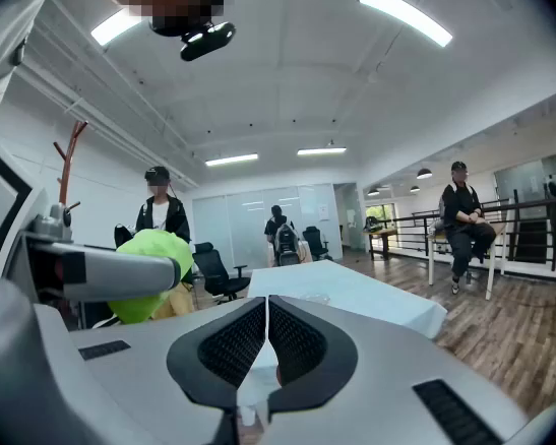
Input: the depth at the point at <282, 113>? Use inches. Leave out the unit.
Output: 110.2
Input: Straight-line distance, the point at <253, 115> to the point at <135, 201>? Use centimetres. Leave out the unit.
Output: 282.7
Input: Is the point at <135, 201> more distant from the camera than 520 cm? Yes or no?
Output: no
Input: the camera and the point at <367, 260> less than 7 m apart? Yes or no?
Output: yes
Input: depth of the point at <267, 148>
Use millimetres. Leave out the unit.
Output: 3886
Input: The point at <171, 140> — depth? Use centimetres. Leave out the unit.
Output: 255.1
